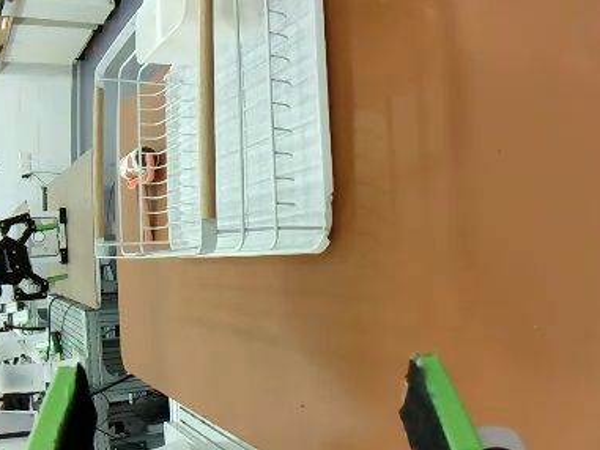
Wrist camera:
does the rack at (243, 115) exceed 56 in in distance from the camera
No.
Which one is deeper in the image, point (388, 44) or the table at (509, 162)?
Farther: point (388, 44)
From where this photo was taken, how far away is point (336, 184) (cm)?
57.1 cm from the camera.
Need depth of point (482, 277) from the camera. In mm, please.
That's 416 mm.
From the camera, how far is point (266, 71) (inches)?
26.8 in, roughly.
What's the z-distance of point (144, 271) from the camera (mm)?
Around 1066 mm.
